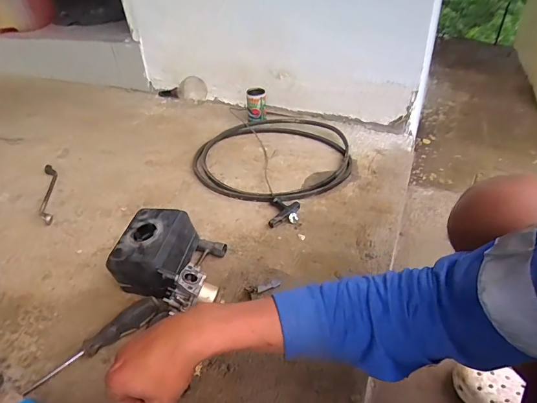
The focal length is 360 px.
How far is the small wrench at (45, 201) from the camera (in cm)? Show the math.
Edges: (51, 165), (45, 223)
True size parallel to the image plane ~ 12.5 cm
Apparent size = sqrt((51 - 45)**2 + (223 - 165)**2) = 58 px
Distance = focal length * true size / apparent size = 360 * 12.5 / 58 = 77.6 cm
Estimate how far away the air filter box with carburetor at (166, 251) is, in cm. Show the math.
Edges: (107, 257), (223, 257)
True size parallel to the image plane ~ 18.1 cm
Apparent size = 223 - 107 = 116 px
Distance = focal length * true size / apparent size = 360 * 18.1 / 116 = 56.2 cm
